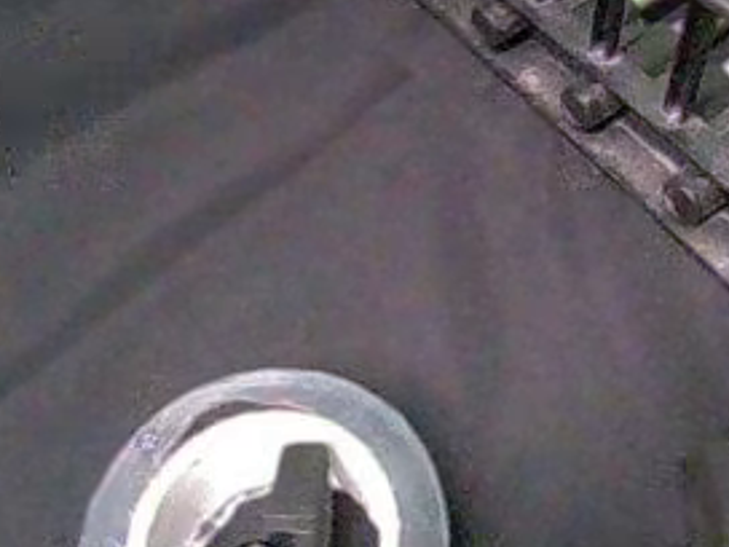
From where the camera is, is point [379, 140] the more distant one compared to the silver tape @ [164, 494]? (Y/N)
Y
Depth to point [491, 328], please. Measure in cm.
Its depth is about 21.6 cm.
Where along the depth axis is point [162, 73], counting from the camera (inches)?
10.2 in or so.
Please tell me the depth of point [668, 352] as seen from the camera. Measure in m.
Approximately 0.210 m.
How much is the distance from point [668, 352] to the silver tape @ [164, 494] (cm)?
I get 9.9 cm.
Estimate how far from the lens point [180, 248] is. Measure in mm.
Around 233 mm.
